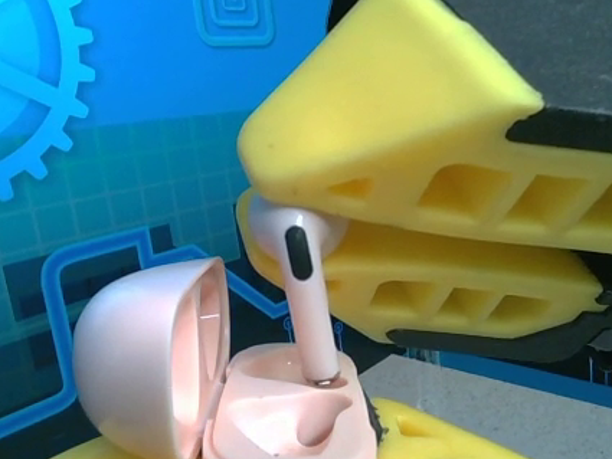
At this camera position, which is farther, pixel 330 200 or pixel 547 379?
pixel 547 379

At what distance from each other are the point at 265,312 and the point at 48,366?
27.2 centimetres

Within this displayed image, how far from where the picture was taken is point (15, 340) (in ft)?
1.620

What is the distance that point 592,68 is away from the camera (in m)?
0.073

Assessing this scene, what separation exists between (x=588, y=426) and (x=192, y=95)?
583 millimetres

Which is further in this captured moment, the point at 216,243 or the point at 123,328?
the point at 216,243

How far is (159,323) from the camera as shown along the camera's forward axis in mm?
59

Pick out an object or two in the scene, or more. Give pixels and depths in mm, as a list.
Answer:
- pale white earbud (304, 279): 79 mm

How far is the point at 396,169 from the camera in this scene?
0.074m

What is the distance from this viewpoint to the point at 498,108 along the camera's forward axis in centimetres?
6.7

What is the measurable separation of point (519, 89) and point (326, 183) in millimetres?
26

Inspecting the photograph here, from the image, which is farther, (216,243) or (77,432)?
(216,243)

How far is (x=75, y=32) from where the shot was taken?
1.716 feet

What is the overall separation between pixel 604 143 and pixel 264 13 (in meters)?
0.670

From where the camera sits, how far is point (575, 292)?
0.326 ft

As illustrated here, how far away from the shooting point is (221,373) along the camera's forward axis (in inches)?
3.18

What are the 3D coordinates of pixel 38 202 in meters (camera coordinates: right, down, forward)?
(-0.247, -0.025, 0.504)

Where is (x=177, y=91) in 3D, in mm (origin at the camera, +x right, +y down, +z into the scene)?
(-140, -150, 604)
